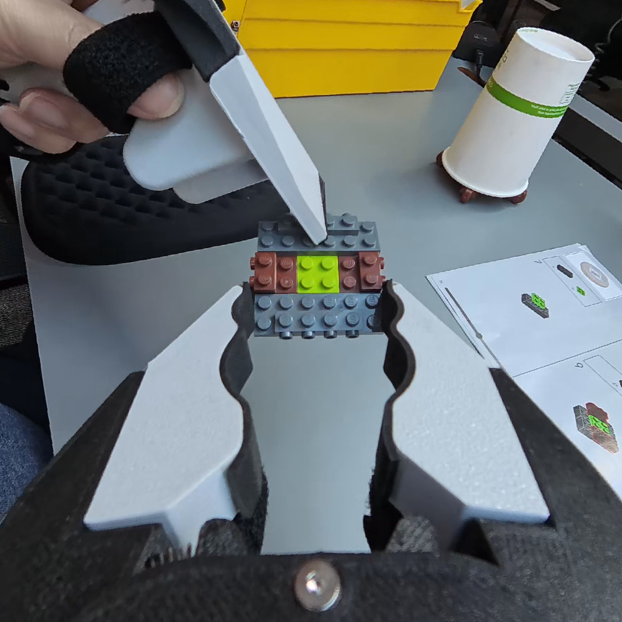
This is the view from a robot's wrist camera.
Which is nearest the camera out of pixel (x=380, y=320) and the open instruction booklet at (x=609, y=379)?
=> pixel (x=380, y=320)
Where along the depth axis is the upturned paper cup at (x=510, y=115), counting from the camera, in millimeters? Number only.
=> 312
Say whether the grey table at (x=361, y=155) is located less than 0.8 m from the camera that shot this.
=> Yes.
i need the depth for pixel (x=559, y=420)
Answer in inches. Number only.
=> 9.1
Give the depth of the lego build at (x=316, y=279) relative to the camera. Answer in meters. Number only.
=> 0.147
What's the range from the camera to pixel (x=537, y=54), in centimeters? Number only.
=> 28.4
